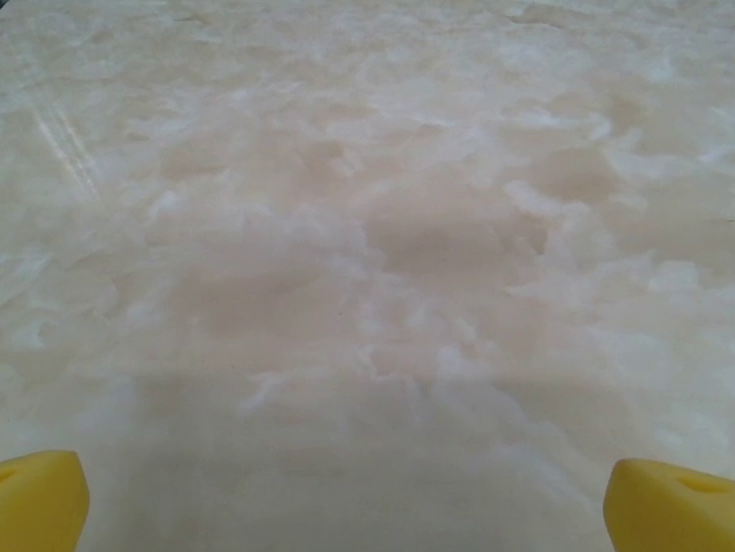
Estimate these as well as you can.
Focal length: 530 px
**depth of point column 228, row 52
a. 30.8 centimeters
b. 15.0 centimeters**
a. 30.8 centimeters

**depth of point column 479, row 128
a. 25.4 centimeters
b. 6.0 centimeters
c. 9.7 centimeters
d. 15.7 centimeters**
a. 25.4 centimeters

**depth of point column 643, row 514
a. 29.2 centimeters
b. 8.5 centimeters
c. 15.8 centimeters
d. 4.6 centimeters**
b. 8.5 centimeters

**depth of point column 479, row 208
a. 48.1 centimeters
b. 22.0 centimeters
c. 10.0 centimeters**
b. 22.0 centimeters

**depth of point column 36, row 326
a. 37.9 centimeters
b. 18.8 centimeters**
b. 18.8 centimeters

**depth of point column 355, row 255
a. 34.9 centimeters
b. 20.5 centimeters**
b. 20.5 centimeters

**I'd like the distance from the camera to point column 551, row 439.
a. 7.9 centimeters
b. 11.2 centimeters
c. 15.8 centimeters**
c. 15.8 centimeters

